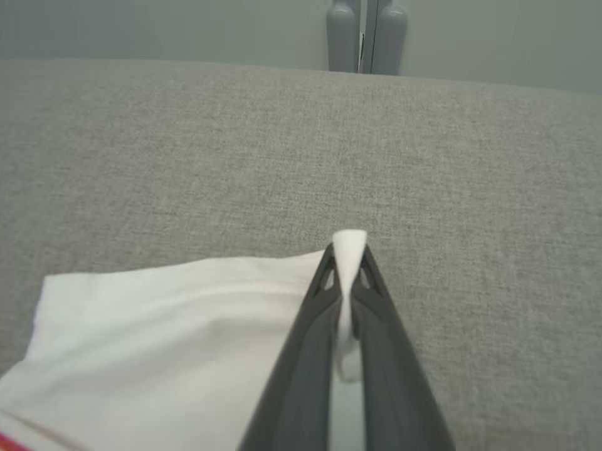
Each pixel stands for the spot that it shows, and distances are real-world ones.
The distance from the spot at [325, 213] to the spot at [58, 108] is 17.2 cm.
From the viewpoint of this photo, the spot at [485, 74] is 42.8 cm away.
The distance from the camera to the spot at [541, 356] is 10.6 cm.
The actual distance between the spot at [485, 74] and the spot at [47, 156] is close to 51.5 cm.
The spot at [201, 169] is at a depth of 15.7 cm.
Of the spot at [325, 213] and the spot at [47, 156], nearest the camera position is the spot at [325, 213].
